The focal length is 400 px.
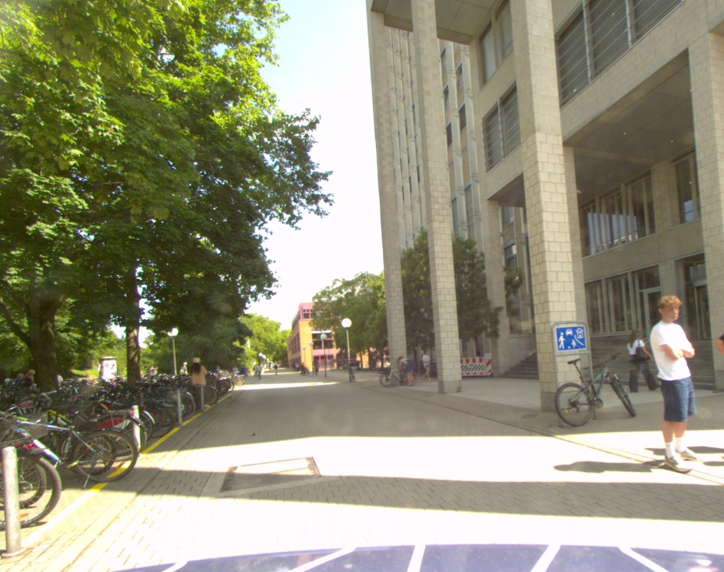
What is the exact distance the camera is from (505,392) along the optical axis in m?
12.2

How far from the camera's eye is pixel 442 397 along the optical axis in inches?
481

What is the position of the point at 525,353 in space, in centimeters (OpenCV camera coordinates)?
(844, 340, 1898)

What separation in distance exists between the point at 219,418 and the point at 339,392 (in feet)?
23.4

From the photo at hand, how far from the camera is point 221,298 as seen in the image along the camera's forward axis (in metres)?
12.4

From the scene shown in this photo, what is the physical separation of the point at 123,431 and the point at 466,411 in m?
6.74

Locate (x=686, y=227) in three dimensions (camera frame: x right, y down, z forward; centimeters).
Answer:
(1308, -241, 1470)

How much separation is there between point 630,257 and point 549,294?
13277 mm

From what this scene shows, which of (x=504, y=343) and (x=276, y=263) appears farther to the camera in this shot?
(x=276, y=263)

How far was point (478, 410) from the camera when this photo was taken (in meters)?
9.06

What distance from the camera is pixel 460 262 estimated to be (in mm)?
19742

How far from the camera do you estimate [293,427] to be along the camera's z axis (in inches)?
355

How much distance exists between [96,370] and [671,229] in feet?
141

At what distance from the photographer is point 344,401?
1414 centimetres

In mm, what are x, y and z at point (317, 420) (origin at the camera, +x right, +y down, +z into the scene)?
(-1035, 3344, 9722)

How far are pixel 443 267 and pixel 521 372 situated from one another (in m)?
8.05

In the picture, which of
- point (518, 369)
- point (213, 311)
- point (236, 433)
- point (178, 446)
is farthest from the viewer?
point (518, 369)

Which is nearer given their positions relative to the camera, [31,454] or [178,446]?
[31,454]

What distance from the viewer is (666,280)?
50.4 ft

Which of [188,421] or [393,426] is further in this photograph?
[188,421]

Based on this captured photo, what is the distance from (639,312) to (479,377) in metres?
8.37

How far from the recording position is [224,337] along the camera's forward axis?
46064 millimetres

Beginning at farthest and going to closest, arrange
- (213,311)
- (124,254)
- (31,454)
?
(213,311) > (124,254) > (31,454)
